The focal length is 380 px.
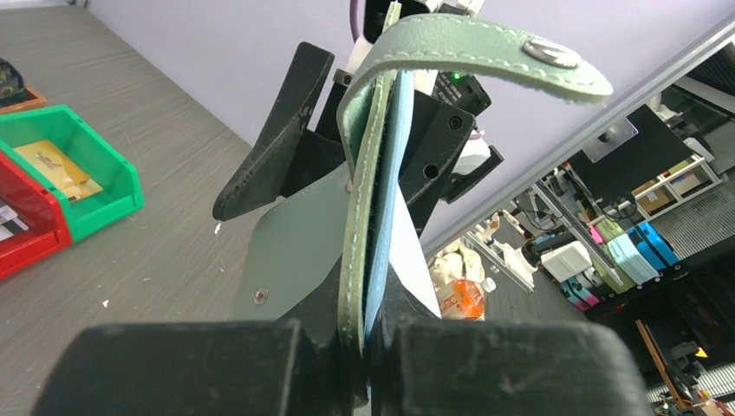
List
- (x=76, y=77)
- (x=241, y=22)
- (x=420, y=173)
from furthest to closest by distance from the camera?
(x=241, y=22), (x=76, y=77), (x=420, y=173)

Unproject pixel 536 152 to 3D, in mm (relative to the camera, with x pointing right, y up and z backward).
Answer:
(379, 130, -834)

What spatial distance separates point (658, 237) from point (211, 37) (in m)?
5.210

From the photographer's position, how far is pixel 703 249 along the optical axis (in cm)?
429.8

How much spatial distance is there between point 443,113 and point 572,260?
523.5cm

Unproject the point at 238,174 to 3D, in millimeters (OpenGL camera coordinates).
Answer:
(-65, 18, -190)

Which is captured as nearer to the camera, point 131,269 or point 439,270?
point 131,269

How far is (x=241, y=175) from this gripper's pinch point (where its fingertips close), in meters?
0.082

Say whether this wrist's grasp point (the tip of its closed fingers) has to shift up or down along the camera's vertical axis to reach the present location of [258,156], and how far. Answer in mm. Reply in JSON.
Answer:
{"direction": "up", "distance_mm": 47}

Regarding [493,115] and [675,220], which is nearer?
[493,115]

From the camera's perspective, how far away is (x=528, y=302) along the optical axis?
3.947 m

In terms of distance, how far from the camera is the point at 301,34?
2.619ft

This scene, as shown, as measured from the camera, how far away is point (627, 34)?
2.276 feet

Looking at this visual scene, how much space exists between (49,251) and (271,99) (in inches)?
21.52

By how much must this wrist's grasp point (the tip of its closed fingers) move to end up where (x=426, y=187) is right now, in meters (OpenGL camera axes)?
(0.035, 0.030, -0.058)

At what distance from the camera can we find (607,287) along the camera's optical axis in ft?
15.814

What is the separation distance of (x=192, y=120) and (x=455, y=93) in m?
0.731

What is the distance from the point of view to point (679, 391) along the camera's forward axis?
2381 millimetres

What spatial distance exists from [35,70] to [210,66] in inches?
12.57

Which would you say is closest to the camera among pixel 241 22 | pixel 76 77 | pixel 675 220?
pixel 76 77

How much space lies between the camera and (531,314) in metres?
3.821

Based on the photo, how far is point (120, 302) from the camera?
20.36 inches

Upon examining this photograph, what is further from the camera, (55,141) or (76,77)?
(76,77)

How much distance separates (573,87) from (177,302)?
2.046 ft

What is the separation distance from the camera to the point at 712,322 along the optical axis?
162.17 inches

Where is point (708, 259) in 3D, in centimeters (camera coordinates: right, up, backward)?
(390.8, -56.3, -424.3)

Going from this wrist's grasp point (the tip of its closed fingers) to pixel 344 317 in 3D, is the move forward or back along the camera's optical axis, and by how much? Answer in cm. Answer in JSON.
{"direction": "back", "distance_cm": 6.6}
